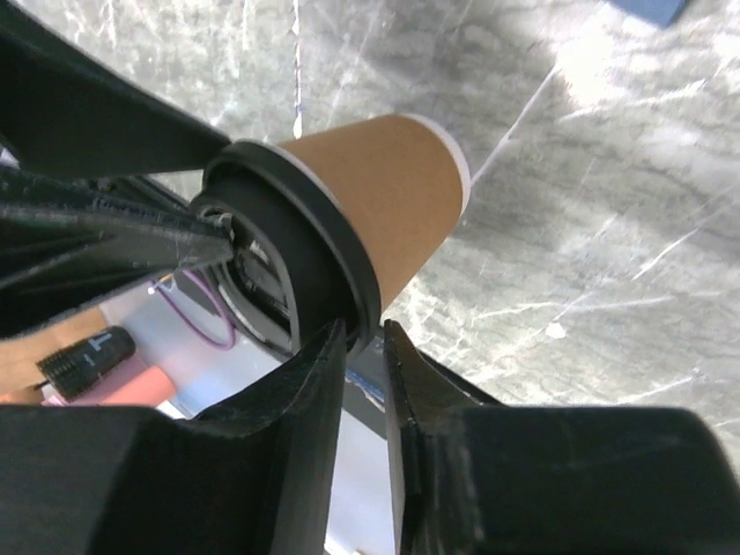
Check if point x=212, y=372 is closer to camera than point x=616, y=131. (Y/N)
N.

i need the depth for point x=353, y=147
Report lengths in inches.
6.4 inches.

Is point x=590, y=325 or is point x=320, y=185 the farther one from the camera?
Point x=590, y=325.

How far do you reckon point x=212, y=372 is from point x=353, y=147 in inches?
20.4 inches.

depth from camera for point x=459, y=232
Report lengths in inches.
9.0 inches.

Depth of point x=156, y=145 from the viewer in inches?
6.5 inches.

